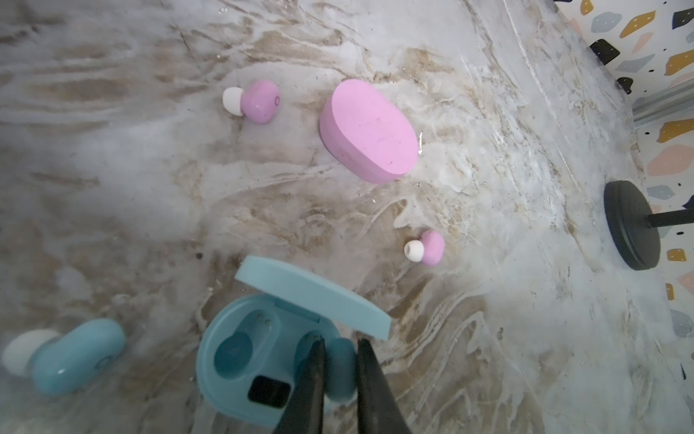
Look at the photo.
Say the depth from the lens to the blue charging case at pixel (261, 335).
Maybe 95 mm.
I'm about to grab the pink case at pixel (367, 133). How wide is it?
Around 56 mm, I'd say.
